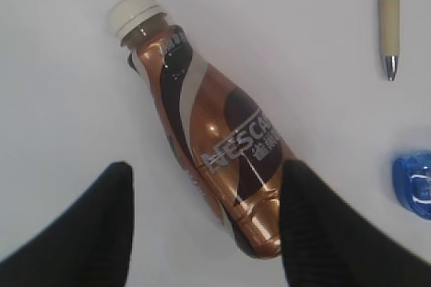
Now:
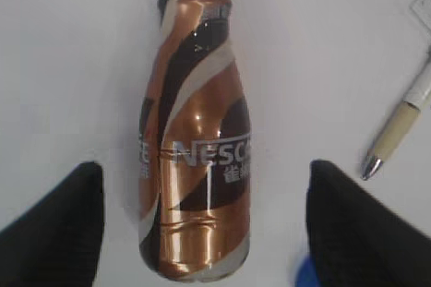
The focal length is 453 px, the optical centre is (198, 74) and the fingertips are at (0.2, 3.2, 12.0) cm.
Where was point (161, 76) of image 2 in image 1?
[164, 113]
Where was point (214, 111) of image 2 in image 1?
[215, 113]
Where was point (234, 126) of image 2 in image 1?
[238, 115]
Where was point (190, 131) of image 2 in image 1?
[210, 139]
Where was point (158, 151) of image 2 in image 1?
[196, 170]
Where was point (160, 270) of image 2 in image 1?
[260, 255]
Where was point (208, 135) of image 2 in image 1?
[223, 134]
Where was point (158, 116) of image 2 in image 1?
[179, 145]
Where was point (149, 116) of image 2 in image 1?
[175, 148]
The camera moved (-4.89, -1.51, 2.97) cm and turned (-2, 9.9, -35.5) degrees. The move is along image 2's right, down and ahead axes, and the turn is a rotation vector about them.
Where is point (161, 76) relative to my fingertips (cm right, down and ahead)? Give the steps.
Same point in image 1: (164, 113)
Lens distortion: small
Without the rotation = (164, 113) rotated by (2, -9.9, 35.5) degrees = (76, 47)
Parallax in x = 76 − 161 = -85 px
Pixels from centre = 76 − 198 = -122 px
Depth = (focal length × move right − pixels from centre × move ahead) ÷ parallax = (453 × (-4.89) − (-122) × 2.97) ÷ (-85) = (-2215.17 − (-362.34)) ÷ (-85) = -1852.83 ÷ (-85) = 21.8 cm
Right of the camera = (x − centre x) × depth ÷ focal length = (161 − 198) × 21.8 ÷ 453 = -1.8 cm
Down from the camera = (y − centre y) × depth ÷ focal length = (76 − 74) × 21.8 ÷ 453 = 0.1 cm
From the fingertips = (right, down, depth) − fingertips = (-1.8, 0.1, 21.8) − (0.2, 3.2, 12.0) = (-2.0, -3.1, 9.8) cm
Between the fingers? no
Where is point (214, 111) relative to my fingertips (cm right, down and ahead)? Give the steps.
Same point in image 1: (215, 113)
Lens distortion: small
Without the rotation = (215, 113) rotated by (2, -9.9, 35.5) degrees = (120, 77)
Parallax in x = 120 − 214 = -94 px
Pixels from centre = 120 − 198 = -78 px
Depth = (focal length × move right − pixels from centre × move ahead) ÷ parallax = (453 × (-4.89) − (-78) × 2.97) ÷ (-94) = (-2215.17 − (-231.66)) ÷ (-94) = -1983.51 ÷ (-94) = 21.1 cm
Right of the camera = (x − centre x) × depth ÷ focal length = (214 − 198) × 21.1 ÷ 453 = 0.7 cm
Down from the camera = (y − centre y) × depth ÷ focal length = (111 − 74) × 21.1 ÷ 453 = 1.7 cm
From the fingertips = (right, down, depth) − fingertips = (0.7, 1.7, 21.1) − (0.2, 3.2, 12.0) = (0.5, -1.5, 9.1) cm
Between the fingers? no
